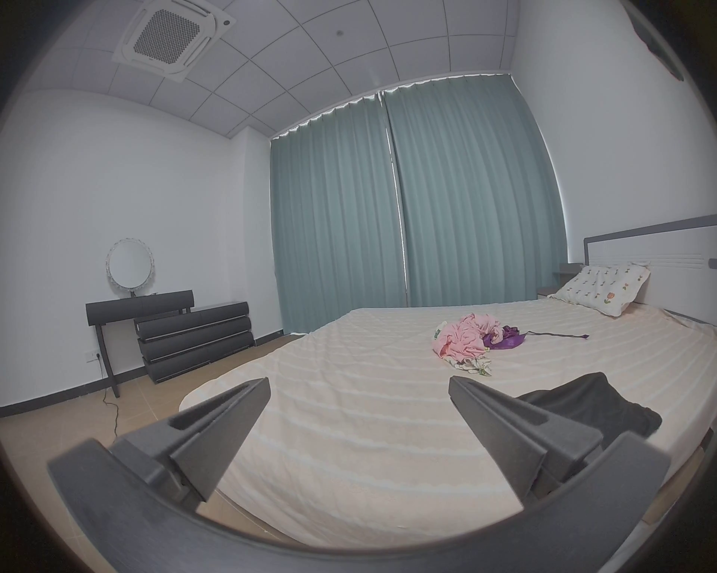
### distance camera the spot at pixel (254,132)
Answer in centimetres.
204.8 cm

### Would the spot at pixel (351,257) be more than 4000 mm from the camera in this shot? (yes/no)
no

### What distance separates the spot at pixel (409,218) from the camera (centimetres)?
177.7 cm

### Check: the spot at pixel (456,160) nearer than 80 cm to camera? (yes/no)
no

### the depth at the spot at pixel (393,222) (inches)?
72.1 in

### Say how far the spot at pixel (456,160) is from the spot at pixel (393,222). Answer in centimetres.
89.6 cm

